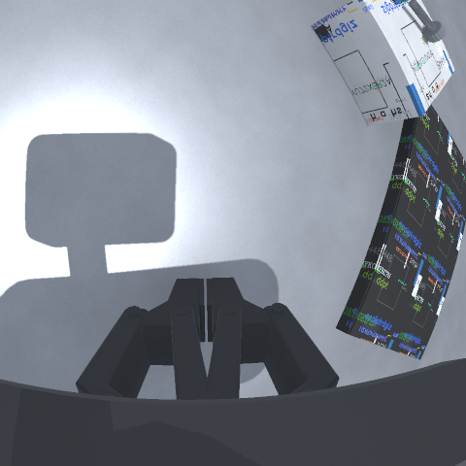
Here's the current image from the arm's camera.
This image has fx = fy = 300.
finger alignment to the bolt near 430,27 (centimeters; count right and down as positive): (12.7, -13.4)
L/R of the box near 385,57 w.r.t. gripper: right
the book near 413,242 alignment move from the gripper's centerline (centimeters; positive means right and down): (13.5, -0.1)
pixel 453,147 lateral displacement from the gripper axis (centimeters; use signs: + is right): 20.4
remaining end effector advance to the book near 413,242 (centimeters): 5.0
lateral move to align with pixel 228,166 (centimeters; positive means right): 1.0
